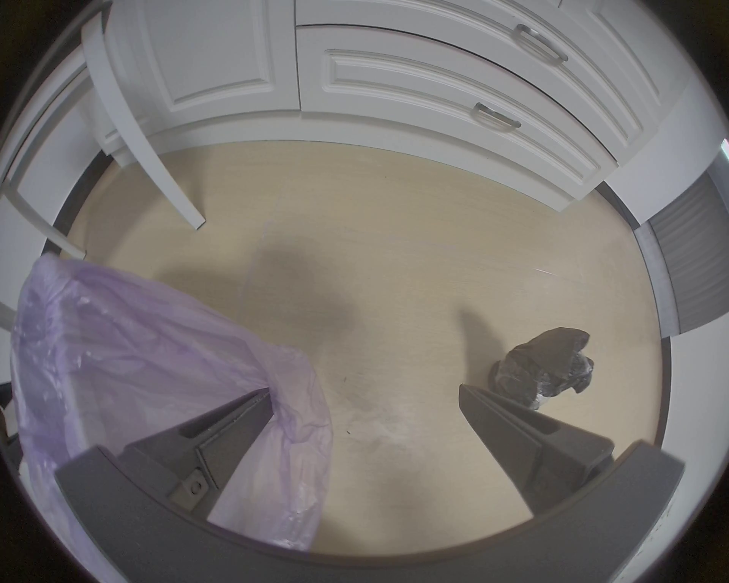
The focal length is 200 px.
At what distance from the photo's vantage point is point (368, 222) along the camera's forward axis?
0.33 metres

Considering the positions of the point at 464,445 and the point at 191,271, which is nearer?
the point at 464,445

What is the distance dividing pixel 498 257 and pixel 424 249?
0.544ft

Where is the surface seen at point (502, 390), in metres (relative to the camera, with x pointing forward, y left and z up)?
(0.205, -0.178, -0.126)

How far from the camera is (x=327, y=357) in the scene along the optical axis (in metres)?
0.26

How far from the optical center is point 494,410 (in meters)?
0.06

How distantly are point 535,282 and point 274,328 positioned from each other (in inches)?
19.91

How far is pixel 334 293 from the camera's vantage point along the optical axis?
0.29 metres

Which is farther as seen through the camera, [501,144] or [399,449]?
[501,144]

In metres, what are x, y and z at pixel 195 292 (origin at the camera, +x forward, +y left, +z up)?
(0.255, 0.270, 0.001)

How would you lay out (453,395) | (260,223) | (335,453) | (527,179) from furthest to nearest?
(527,179), (260,223), (453,395), (335,453)

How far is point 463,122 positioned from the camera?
0.30 metres

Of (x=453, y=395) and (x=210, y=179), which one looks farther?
(x=210, y=179)

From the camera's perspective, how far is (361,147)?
402mm

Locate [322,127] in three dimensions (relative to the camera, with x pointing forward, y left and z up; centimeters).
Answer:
(35.7, 9.3, 37.1)

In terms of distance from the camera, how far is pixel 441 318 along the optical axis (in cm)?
29.1

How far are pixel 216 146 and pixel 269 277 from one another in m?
0.45

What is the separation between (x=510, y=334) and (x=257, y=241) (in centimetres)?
46.4

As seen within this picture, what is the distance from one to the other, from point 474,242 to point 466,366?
9.08 inches

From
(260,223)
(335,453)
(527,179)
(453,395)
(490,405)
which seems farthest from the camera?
(527,179)

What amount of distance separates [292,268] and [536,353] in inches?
13.29

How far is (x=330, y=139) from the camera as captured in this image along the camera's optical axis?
391 mm

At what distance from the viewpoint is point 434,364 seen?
26.7 centimetres
